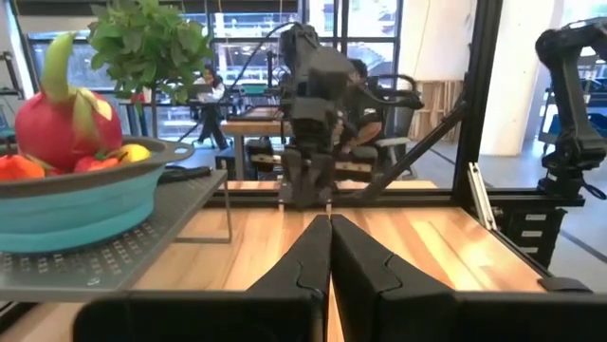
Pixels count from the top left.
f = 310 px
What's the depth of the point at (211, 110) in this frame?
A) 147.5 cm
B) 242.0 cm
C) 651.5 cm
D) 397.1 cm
D)
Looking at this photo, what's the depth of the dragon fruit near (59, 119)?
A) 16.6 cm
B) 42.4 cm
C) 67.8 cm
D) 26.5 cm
D)
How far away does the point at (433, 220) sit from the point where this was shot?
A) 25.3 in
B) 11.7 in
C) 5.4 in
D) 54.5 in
A)
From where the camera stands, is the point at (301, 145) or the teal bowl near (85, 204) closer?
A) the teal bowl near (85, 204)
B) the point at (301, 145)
A)
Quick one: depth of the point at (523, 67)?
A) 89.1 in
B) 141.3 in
B)
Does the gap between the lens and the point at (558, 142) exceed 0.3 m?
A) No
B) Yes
B)
